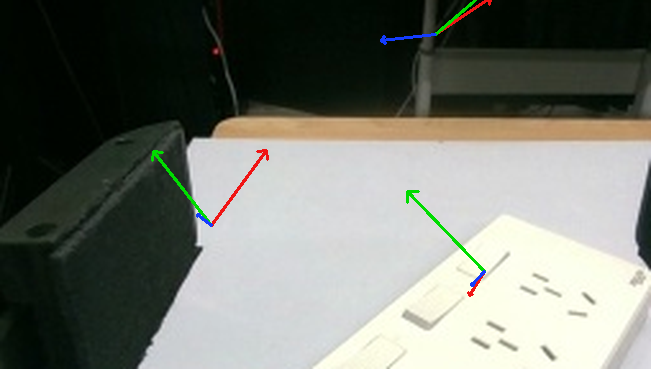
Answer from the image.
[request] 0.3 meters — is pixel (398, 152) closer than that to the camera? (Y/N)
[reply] N
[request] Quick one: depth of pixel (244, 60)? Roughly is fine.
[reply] It's 2.2 meters away.
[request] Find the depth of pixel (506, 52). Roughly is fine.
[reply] It's about 1.7 meters away.
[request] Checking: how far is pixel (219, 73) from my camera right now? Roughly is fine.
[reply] 1.9 meters from the camera.
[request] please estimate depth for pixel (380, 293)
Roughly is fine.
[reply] Approximately 0.3 meters.
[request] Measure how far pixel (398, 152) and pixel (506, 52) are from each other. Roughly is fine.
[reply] Roughly 1.5 meters.
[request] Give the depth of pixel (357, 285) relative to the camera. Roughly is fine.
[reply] Close to 0.3 meters.
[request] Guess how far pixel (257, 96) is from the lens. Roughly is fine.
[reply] I'd say 2.2 meters.
